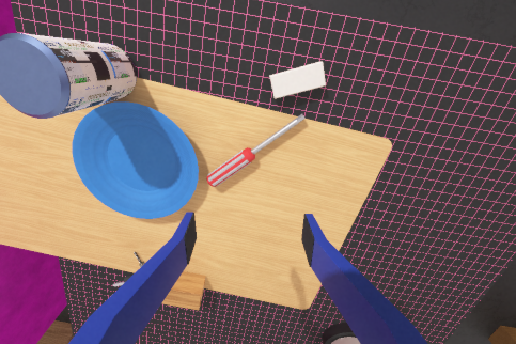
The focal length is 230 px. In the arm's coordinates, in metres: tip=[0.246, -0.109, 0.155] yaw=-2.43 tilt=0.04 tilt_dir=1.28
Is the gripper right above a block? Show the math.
Block: pixel (298, 80)
Spot straight below the gripper: (253, 138)
Offset right in the picture: about 0.052 m
Offset up in the picture: about 0.078 m
Picture right, in the arm's axes = (cos(yaw), sin(yaw)) = (cos(-2.43), sin(-2.43)) = (-0.757, -0.653)
Picture up, in the arm's axes = (-sin(yaw), cos(yaw)) = (0.653, -0.757)
Move = offset right * picture right + offset up * picture up = 0.052 * (-0.757, -0.653) + 0.078 * (0.653, -0.757) = (0.012, -0.093) m
Target = tip + move = (0.246, -0.109) + (0.012, -0.093) = (0.258, -0.202) m
Distance to move = sqrt(0.012^2 + (-0.093)^2) = 0.094 m
Lined up (within 0.02 m)? 0.094 >= 0.02, so no
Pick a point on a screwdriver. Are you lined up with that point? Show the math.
Screwdriver: pixel (246, 156)
Spot straight below the gripper: (253, 138)
Offset right in the picture: about -0.009 m
Offset up in the picture: about -0.018 m
Picture right, in the arm's axes = (cos(yaw), sin(yaw)) = (cos(-2.43), sin(-2.43)) = (-0.757, -0.653)
Picture up, in the arm's axes = (-sin(yaw), cos(yaw)) = (0.653, -0.757)
Move = offset right * picture right + offset up * picture up = -0.009 * (-0.757, -0.653) + (-0.018) * (0.653, -0.757) = (-0.005, 0.020) m
Target = tip + move = (0.246, -0.109) + (-0.005, 0.020) = (0.241, -0.089) m
Distance to move = sqrt((-0.005)^2 + 0.020^2) = 0.021 m
Lined up (within 0.02 m)? 0.021 >= 0.02, so no
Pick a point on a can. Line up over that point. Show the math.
Can: pixel (58, 74)
Spot straight below the gripper: (253, 138)
Offset right in the picture: about -0.153 m
Offset up in the picture: about 0.091 m
Picture right, in the arm's axes = (cos(yaw), sin(yaw)) = (cos(-2.43), sin(-2.43)) = (-0.757, -0.653)
Picture up, in the arm's axes = (-sin(yaw), cos(yaw)) = (0.653, -0.757)
Move = offset right * picture right + offset up * picture up = -0.153 * (-0.757, -0.653) + 0.091 * (0.653, -0.757) = (0.175, 0.031) m
Target = tip + move = (0.246, -0.109) + (0.175, 0.031) = (0.421, -0.078) m
Distance to move = sqrt(0.175^2 + 0.031^2) = 0.178 m
Lined up before moving (within 0.02 m)? 0.178 >= 0.02, so no
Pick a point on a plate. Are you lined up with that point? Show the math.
Plate: pixel (135, 160)
Spot straight below the gripper: (253, 138)
Offset right in the picture: about -0.173 m
Offset up in the picture: about -0.035 m
Picture right, in the arm's axes = (cos(yaw), sin(yaw)) = (cos(-2.43), sin(-2.43)) = (-0.757, -0.653)
Picture up, in the arm's axes = (-sin(yaw), cos(yaw)) = (0.653, -0.757)
Move = offset right * picture right + offset up * picture up = -0.173 * (-0.757, -0.653) + (-0.035) * (0.653, -0.757) = (0.108, 0.139) m
Target = tip + move = (0.246, -0.109) + (0.108, 0.139) = (0.354, 0.030) m
Distance to move = sqrt(0.108^2 + 0.139^2) = 0.176 m
Lined up (within 0.02 m)? 0.176 >= 0.02, so no
